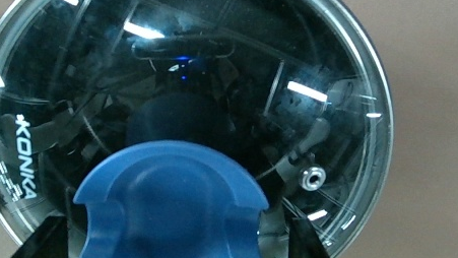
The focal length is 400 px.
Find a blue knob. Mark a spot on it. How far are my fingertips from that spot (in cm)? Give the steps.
Where the fingertips would meet: pixel (179, 227), depth ≈ 16.4 cm
Blue knob: pixel (169, 221), depth ≈ 13.0 cm
Ahead = object depth - fingertip depth = 13.0 - 16.4 = -3.4 cm
Right of the fingertips ≈ -0.1 cm
Down from the fingertips ≈ -1.5 cm
Total distance = sqrt(ahead^2 + right^2 + down^2) = sqrt((-3.4)^2 + (-0.1)^2 + (-1.5)^2) = 3.7 cm
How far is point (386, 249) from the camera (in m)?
0.281
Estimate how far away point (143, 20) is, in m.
0.146
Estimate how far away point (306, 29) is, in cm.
14.6
